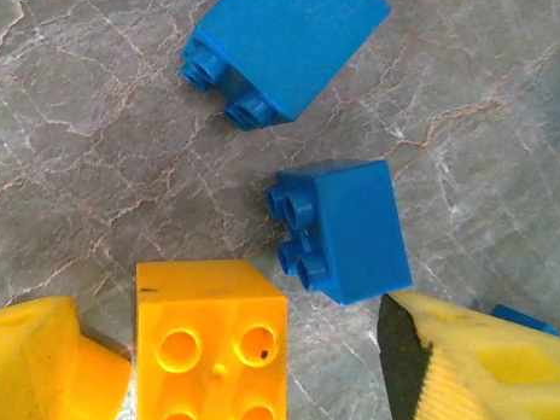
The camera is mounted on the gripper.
Before approaching the yellow brick seen at (210, 340), how far must I move horizontally and vertically to be lined up?
=> 3 mm to the left; 7 mm down
Is the gripper more to the left than the small blue brick seen at (344, 229) is?
Options: No | Yes
=> Yes
If I'm looking through this camera, how far away is the small blue brick seen at (344, 229)?
Options: 112 mm | 240 mm
=> 112 mm
How far does the yellow brick seen at (210, 340) lie from the point of view of this shot?
Options: 27 mm | 97 mm | 15 mm | 51 mm
=> 97 mm
